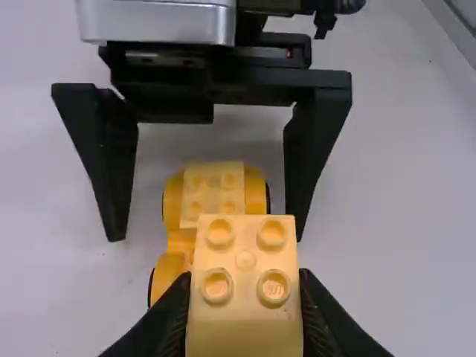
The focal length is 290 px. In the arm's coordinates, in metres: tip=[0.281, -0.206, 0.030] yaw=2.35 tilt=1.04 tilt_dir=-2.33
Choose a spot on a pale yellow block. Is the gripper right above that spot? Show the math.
Pale yellow block: pixel (245, 260)
Spot straight below the gripper: (245, 286)
Error right in the picture ≈ 0.001 m
Error up in the picture ≈ 0.005 m
Picture right, in the arm's axes = (cos(yaw), sin(yaw)) = (cos(2.35), sin(2.35)) = (-0.703, 0.711)
Picture up, in the arm's axes = (-sin(yaw), cos(yaw)) = (-0.711, -0.703)
Move = error right · picture right + error up · picture up = 0.001 · (-0.703, 0.711) + 0.005 · (-0.711, -0.703) = (-0.004, -0.003) m
Goal = tip + move = (0.281, -0.206) + (-0.004, -0.003) = (0.277, -0.209) m
Length of the move = √((-0.004)² + (-0.003)²) = 0.005 m
Lined up (within 0.02 m)? 0.005 < 0.02, so yes
